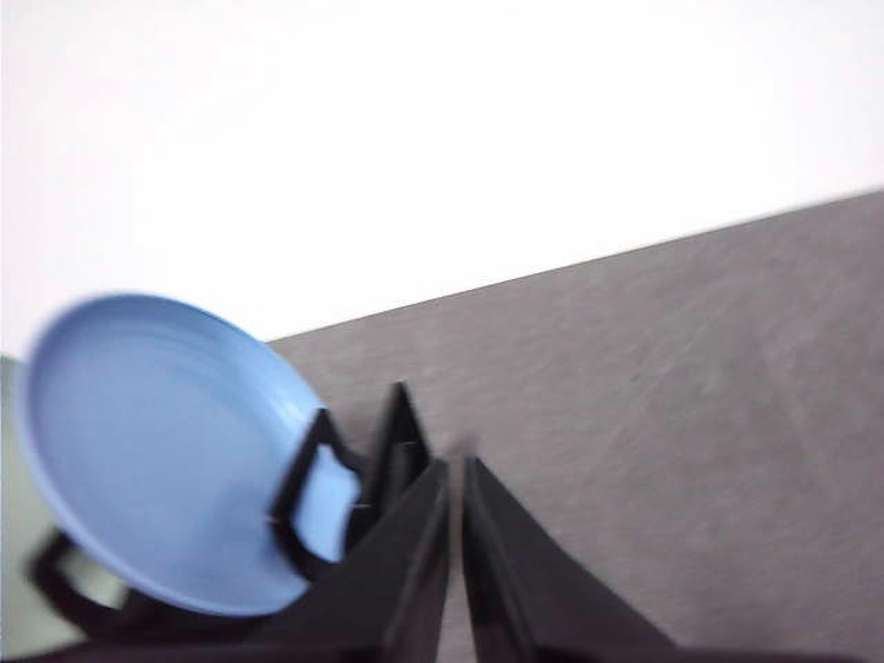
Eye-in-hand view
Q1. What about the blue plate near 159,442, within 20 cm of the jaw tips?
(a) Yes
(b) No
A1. b

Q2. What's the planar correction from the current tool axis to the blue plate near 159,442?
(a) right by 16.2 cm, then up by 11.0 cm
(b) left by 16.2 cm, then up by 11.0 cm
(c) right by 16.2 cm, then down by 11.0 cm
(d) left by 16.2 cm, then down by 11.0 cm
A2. d

